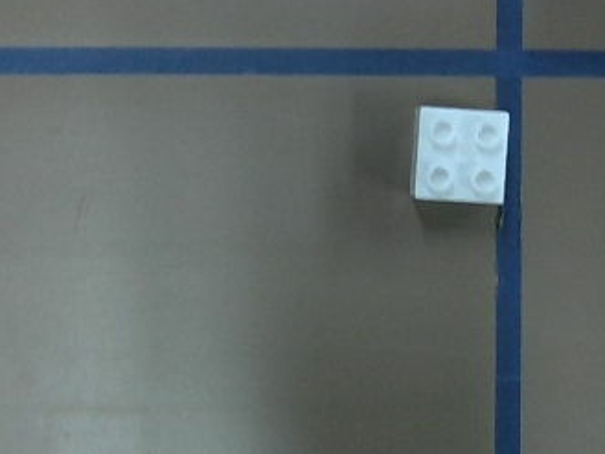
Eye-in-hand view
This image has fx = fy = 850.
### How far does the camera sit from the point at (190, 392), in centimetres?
approximately 32.7 centimetres

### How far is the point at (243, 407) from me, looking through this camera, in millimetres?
approximately 327 millimetres

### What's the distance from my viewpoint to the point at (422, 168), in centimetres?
approximately 29.6 centimetres

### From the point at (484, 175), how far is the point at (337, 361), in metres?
approximately 0.091 metres

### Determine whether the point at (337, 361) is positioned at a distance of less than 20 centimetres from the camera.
no

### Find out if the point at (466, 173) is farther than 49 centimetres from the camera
no

